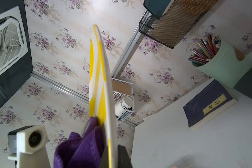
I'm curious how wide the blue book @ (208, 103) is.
12.5 cm
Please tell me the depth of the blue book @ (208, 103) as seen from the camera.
48.9 cm
